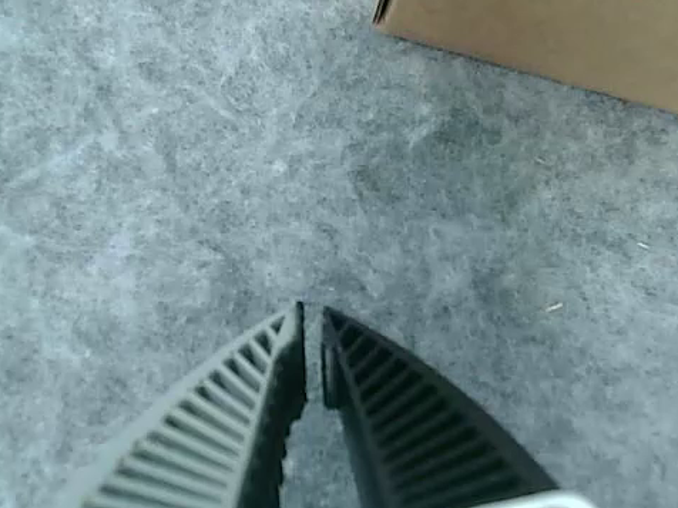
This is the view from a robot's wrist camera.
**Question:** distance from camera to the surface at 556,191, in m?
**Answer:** About 0.179m.

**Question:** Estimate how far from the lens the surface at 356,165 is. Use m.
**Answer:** About 0.176m.

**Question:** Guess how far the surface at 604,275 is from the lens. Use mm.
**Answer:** About 175mm.

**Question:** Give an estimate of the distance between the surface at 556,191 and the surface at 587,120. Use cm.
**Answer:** About 2.5cm.

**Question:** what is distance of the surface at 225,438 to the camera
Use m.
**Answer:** About 0.096m.

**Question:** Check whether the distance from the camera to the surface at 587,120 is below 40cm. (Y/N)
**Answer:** Y.

